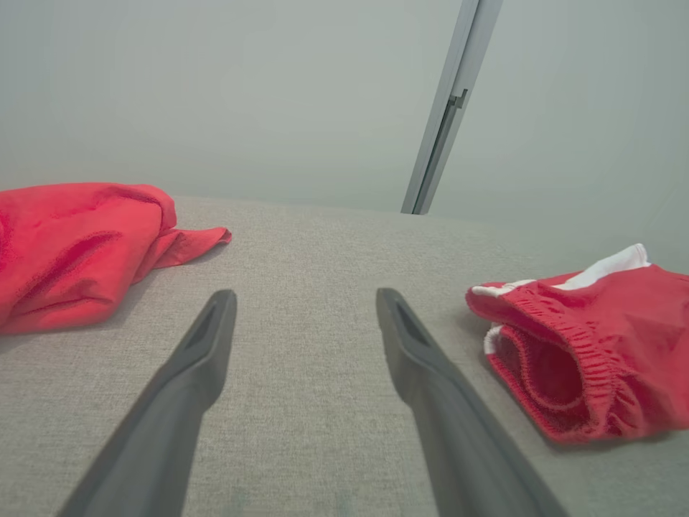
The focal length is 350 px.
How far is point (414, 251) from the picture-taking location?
1.210 feet

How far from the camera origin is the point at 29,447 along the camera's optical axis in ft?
0.492

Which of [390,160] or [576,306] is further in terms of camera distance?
[390,160]

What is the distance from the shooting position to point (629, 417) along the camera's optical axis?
0.616 feet

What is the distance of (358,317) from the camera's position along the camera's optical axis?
0.861ft

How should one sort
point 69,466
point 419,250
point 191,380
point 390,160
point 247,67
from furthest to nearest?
point 390,160
point 247,67
point 419,250
point 69,466
point 191,380

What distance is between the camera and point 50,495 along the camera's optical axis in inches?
5.46

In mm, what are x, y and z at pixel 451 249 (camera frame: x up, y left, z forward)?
(10, -112, 389)

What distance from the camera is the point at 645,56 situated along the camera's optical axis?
2.311ft

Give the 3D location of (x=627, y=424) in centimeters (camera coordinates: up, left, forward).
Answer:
(-8.5, -14.5, 19.1)

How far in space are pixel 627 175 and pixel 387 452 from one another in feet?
3.170

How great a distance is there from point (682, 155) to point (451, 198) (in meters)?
0.552

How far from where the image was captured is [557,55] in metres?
0.681

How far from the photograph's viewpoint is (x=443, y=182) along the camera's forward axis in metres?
0.796

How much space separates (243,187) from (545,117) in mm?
631

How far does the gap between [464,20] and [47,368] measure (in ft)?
2.456

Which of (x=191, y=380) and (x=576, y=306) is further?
(x=576, y=306)

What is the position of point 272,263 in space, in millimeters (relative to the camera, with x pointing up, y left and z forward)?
(-5, 62, 300)

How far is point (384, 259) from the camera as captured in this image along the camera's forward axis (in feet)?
1.115

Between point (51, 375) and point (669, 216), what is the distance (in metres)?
1.266

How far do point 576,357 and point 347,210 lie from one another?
31.8 centimetres

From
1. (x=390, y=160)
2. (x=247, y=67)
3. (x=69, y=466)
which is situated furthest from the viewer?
(x=390, y=160)

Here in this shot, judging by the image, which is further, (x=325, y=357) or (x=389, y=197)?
(x=389, y=197)
